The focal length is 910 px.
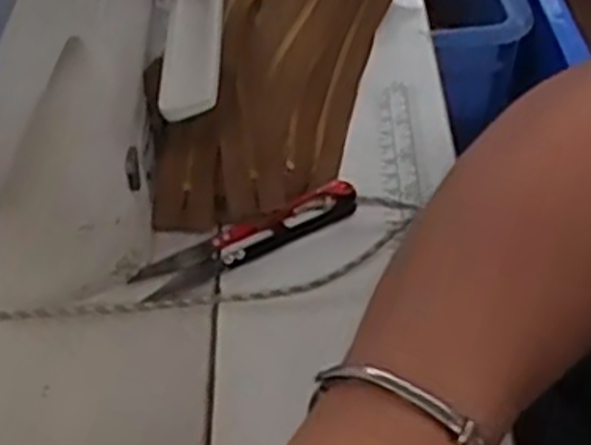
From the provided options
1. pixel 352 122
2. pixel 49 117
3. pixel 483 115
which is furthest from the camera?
pixel 483 115

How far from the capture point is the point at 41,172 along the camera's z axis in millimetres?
325

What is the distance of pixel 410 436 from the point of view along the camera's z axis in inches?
10.24

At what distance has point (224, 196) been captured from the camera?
40.5cm

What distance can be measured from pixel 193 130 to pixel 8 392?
140 millimetres

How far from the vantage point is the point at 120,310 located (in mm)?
380

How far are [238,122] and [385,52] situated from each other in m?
0.114

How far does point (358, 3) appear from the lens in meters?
0.497

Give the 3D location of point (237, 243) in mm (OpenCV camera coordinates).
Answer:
(-26, 9, 399)

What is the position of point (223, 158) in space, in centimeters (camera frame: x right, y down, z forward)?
(-3.3, -2.9, 41.1)

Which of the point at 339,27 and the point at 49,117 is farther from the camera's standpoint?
the point at 339,27

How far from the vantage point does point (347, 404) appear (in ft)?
0.894

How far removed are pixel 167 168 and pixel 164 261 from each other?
0.044 meters

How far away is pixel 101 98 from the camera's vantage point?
32.2 cm

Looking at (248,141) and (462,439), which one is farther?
(248,141)

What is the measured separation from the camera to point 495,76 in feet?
2.100

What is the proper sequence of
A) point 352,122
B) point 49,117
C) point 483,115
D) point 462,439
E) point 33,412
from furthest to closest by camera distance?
1. point 483,115
2. point 352,122
3. point 33,412
4. point 49,117
5. point 462,439

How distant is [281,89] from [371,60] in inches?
2.73

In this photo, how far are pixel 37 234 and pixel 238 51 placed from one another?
14.9 centimetres

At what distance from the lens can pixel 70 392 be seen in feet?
1.170

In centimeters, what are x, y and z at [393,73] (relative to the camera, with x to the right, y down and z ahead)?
(5.1, -7.8, 47.6)

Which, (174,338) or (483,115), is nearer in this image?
(174,338)

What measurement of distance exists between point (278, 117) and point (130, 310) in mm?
119
